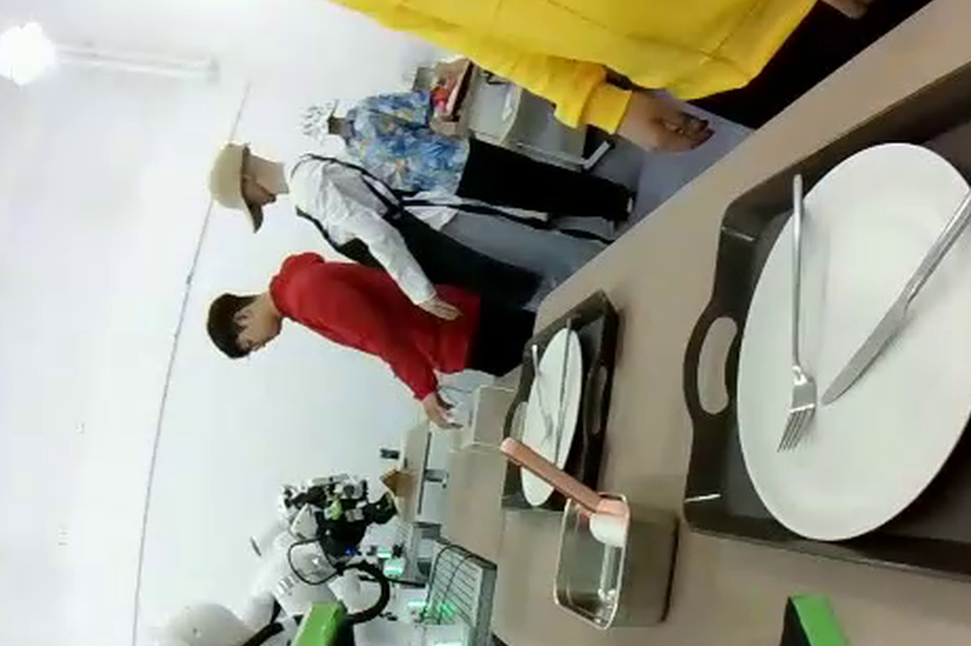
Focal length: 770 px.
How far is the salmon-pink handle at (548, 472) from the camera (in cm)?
73.1
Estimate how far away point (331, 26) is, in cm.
386.0
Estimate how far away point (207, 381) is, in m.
3.893
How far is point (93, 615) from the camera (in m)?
3.682
